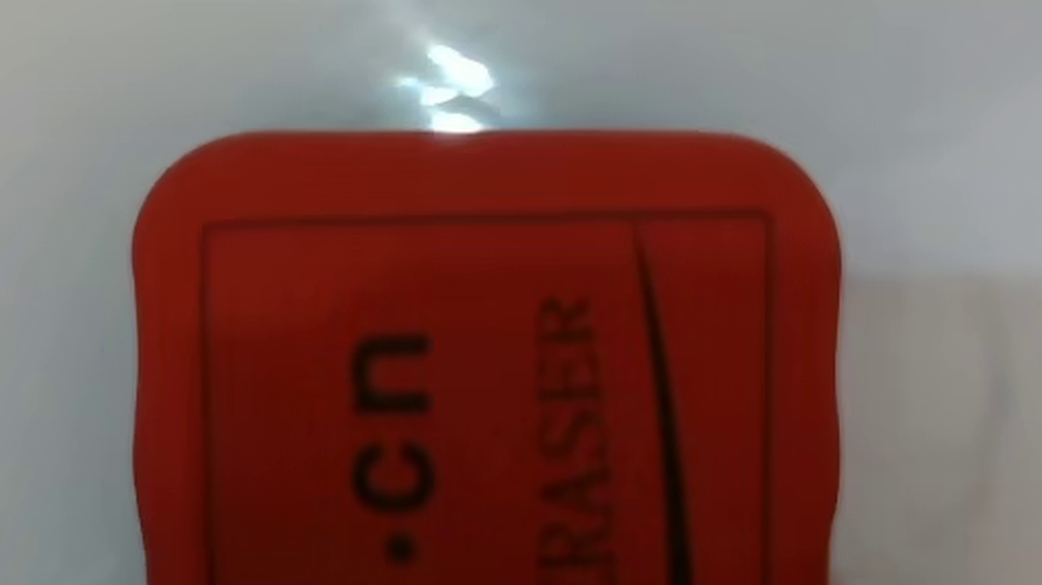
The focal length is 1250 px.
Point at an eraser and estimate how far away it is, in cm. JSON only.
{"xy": [474, 406], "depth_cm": 8.7}
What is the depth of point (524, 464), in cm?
8.8
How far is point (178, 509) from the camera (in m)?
0.087
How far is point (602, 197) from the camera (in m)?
0.087
